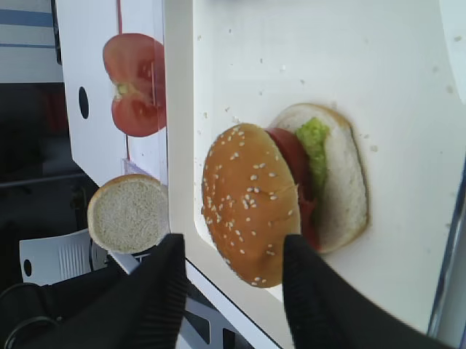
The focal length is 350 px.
[INFO] the pale bottom bun left-right offset from the fingertips: right by 6.1 cm
[INFO] remaining fingertip advance to the pale bottom bun: 7.3 cm
